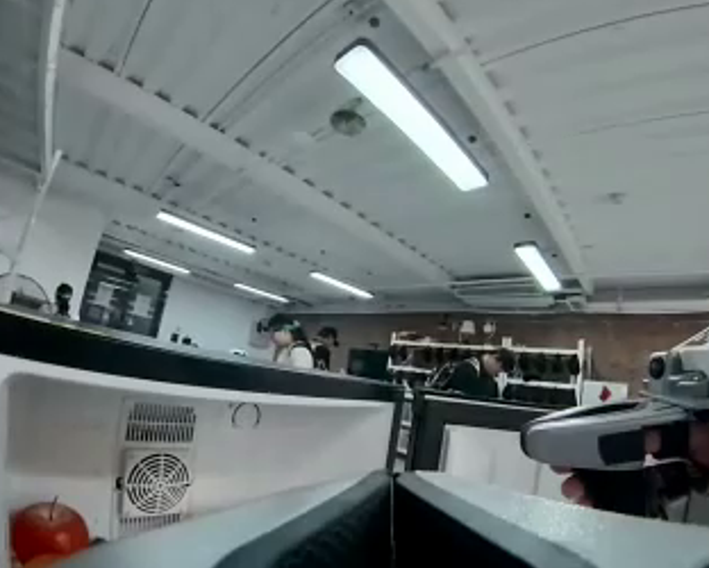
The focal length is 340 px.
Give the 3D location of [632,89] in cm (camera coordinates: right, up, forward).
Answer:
(146.3, 108.4, 138.9)

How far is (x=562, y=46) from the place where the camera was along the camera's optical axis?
1340mm

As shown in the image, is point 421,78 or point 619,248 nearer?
point 421,78

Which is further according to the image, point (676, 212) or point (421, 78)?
point (676, 212)

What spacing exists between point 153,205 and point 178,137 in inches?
71.89

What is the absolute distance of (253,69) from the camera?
6.426 feet

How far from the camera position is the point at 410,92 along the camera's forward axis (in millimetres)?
1493

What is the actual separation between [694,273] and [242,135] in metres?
4.860

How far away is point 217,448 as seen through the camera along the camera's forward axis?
43.5cm

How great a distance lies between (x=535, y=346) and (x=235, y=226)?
13.763 feet

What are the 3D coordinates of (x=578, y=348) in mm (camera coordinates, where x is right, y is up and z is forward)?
(2651, -746, 3539)

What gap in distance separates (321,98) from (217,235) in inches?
89.18

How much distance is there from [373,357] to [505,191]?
276.7 centimetres

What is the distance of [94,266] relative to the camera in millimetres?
3946

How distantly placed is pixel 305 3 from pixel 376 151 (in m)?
1.224

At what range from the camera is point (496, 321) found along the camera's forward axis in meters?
4.564

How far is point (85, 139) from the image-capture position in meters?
2.860

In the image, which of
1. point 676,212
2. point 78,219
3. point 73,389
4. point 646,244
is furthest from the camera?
point 78,219

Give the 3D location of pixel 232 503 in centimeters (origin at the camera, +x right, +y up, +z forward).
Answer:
(-18.2, -31.5, 43.3)

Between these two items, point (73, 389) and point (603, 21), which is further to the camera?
point (603, 21)

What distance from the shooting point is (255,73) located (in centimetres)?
199.3

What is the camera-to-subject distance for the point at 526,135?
200.1cm

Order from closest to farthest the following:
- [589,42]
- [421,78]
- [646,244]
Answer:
1. [589,42]
2. [421,78]
3. [646,244]
